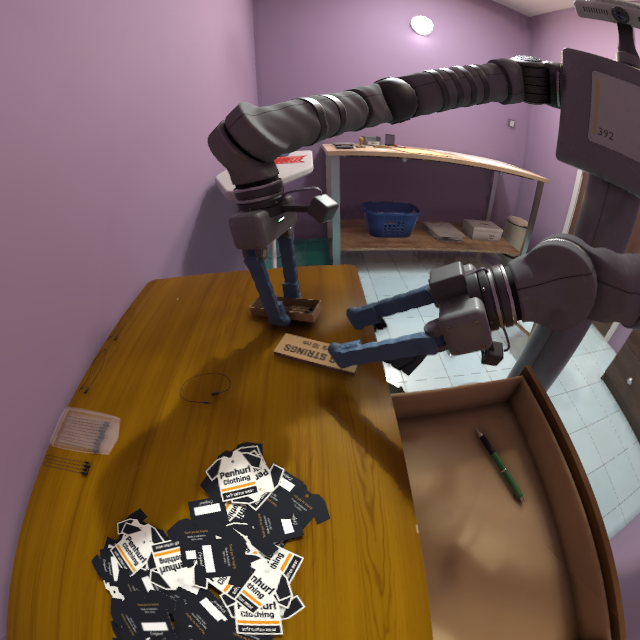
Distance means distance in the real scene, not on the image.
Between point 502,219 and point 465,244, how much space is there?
3.270ft

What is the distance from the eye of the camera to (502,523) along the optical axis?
24.0cm

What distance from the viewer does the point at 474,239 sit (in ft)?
6.70

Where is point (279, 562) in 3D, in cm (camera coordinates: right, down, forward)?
(-3.5, 20.7, 17.5)

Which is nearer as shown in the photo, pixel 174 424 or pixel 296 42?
pixel 174 424

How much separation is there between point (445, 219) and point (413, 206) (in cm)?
62.2

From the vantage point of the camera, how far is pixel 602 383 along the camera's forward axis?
104.7cm

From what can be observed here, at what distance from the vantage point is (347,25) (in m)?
1.31

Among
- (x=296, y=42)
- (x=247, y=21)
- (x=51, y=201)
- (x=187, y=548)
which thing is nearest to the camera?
(x=187, y=548)

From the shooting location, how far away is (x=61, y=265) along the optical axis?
0.31 m

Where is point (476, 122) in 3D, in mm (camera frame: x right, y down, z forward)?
(1405, -1773, 1798)

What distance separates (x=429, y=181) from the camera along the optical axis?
7.219 feet

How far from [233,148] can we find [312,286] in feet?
0.95

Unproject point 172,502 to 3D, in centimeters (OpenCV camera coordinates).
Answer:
(-14.8, 18.3, 21.3)

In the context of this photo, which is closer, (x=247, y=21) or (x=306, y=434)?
(x=306, y=434)

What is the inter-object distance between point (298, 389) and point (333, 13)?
8.673ft

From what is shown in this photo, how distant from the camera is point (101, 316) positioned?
1.366ft

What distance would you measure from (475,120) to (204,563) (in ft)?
9.76

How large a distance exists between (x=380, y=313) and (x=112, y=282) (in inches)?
19.94

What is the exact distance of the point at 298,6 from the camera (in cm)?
118.4

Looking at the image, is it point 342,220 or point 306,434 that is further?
point 342,220

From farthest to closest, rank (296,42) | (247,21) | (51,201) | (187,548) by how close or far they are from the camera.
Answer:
(296,42) → (247,21) → (51,201) → (187,548)

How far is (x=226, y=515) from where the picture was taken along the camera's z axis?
0.21 m
